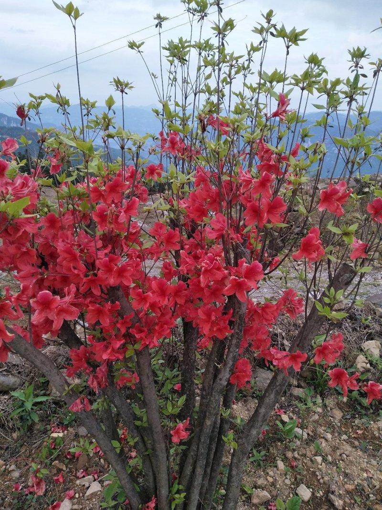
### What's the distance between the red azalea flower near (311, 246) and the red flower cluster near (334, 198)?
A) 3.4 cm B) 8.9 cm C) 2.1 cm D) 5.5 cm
B) 8.9 cm

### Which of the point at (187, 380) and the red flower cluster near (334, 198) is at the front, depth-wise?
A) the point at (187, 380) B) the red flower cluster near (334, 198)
B) the red flower cluster near (334, 198)

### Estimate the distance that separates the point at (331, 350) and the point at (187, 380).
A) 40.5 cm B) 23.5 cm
A) 40.5 cm

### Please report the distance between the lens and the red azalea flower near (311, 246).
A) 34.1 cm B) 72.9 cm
B) 72.9 cm

